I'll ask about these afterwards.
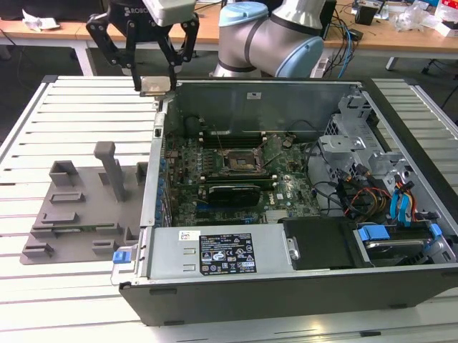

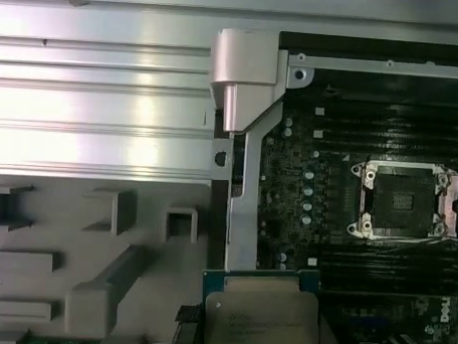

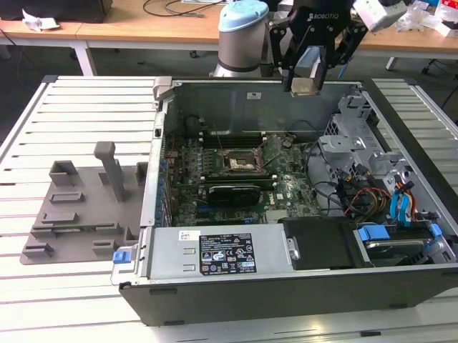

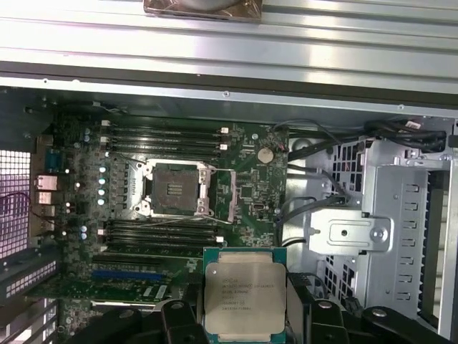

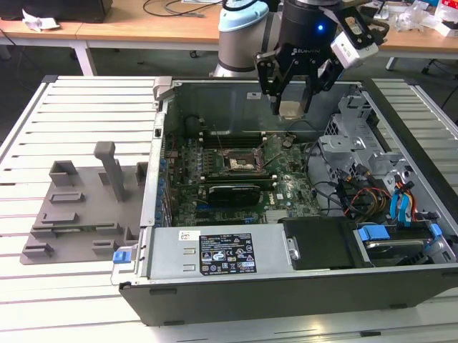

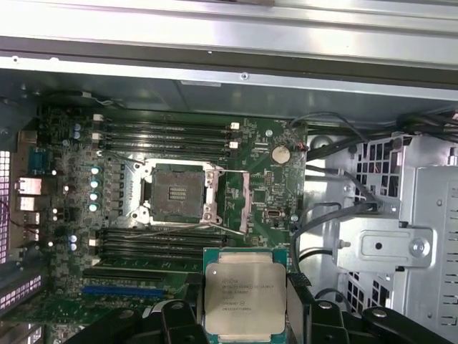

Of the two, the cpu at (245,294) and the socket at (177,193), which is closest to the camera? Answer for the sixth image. The cpu
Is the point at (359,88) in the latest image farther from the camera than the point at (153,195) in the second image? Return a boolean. False
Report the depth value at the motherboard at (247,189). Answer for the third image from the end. ~37.3 cm
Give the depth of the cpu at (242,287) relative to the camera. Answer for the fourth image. ~14.4 cm
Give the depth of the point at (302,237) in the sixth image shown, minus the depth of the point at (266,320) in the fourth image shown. 19.7 cm
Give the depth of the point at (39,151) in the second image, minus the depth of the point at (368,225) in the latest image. 13.9 cm
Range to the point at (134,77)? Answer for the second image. ~38.3 cm
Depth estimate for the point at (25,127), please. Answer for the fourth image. ~28.8 cm
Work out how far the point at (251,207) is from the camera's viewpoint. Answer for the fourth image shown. ~37.3 cm
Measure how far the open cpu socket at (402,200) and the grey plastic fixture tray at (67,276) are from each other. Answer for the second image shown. ~32.5 cm
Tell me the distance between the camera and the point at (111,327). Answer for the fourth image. ~9.3 cm
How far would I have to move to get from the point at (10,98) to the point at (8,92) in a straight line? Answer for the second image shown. ~0.6 cm
